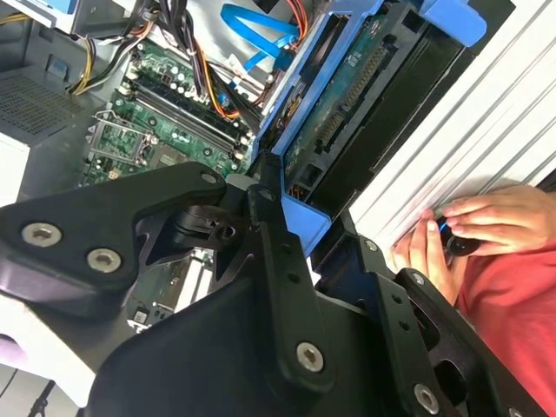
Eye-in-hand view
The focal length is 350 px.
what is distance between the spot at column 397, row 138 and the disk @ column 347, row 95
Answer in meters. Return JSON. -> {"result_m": 0.022}
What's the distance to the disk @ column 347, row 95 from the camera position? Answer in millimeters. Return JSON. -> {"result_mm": 114}
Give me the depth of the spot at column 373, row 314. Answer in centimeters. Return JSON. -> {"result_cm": 8.9}
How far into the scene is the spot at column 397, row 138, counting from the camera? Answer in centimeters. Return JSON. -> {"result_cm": 11.7}
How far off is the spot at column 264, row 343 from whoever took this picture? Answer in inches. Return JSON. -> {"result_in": 2.6}
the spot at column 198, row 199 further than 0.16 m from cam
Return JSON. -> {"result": false}
